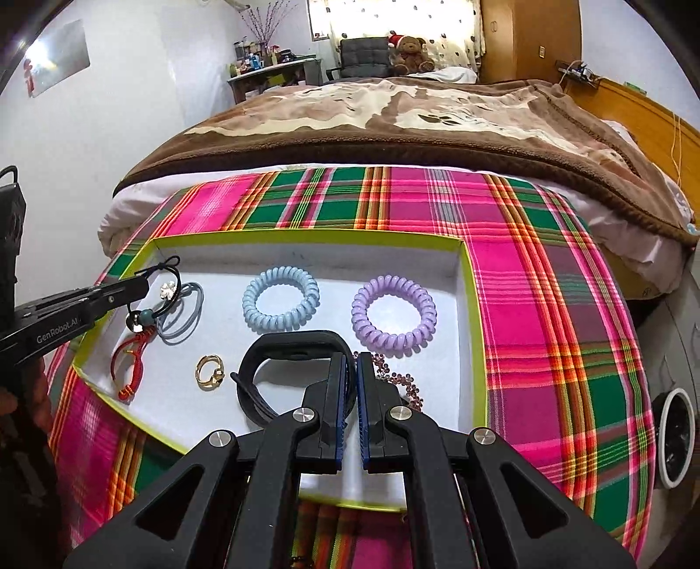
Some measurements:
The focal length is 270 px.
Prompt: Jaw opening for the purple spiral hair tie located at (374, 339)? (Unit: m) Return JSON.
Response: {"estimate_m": 0.052}

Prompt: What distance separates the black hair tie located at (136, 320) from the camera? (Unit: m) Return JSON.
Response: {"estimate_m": 0.166}

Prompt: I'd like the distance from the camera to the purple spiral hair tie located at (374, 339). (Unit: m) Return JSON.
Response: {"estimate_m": 0.152}

